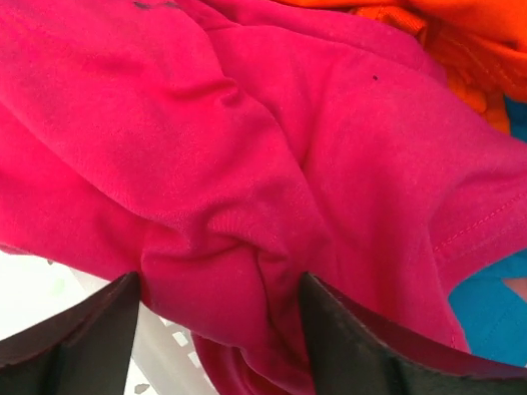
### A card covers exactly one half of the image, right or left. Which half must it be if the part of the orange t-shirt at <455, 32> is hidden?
Right

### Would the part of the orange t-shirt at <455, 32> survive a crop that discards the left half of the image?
Yes

